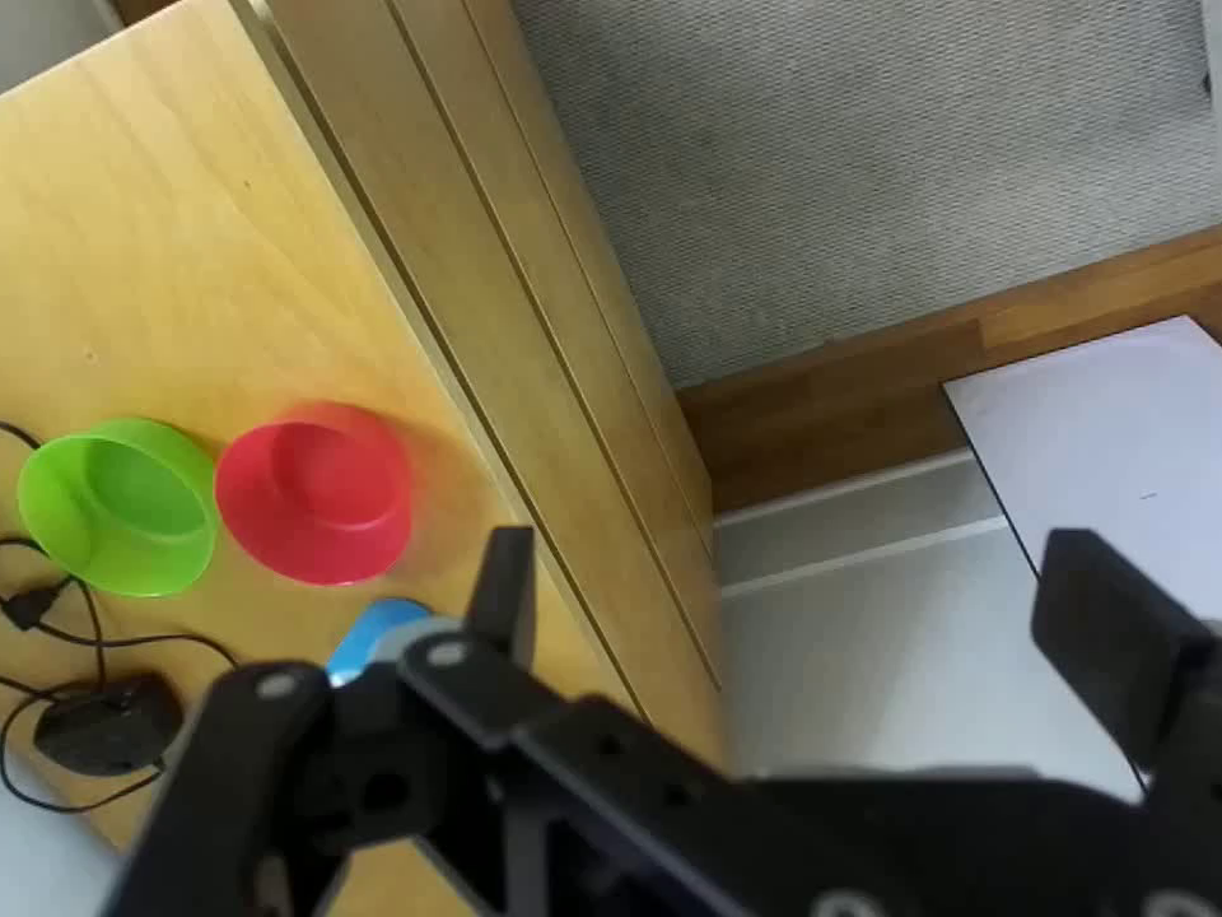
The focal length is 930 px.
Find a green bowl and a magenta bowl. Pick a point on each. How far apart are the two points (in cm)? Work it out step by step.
Green bowl: at (119, 506), depth ≈ 61.8 cm
Magenta bowl: at (312, 496), depth ≈ 60.4 cm
Offset across the image ≈ 13.2 cm
Depth offset = 61.8 - 60.4 = 1.4 cm
Straight-line distance = √(offset across the image² + depth offset²) = √(13.2² + 1.4²) = 13.3 cm
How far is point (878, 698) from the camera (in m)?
1.106
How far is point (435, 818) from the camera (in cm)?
11.6
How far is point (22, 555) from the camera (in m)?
0.649
